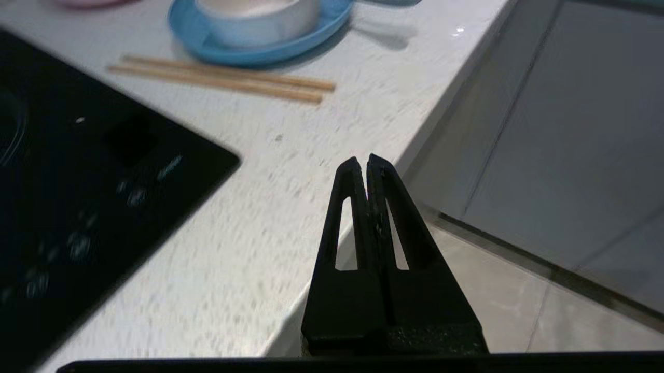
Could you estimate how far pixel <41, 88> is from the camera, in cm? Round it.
about 30 cm
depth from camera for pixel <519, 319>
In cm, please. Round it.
about 97 cm
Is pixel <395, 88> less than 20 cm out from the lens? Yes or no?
no
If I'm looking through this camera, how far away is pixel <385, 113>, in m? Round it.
about 0.25 m
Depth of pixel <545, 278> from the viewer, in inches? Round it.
about 40 in
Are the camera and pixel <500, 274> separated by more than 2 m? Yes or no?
no
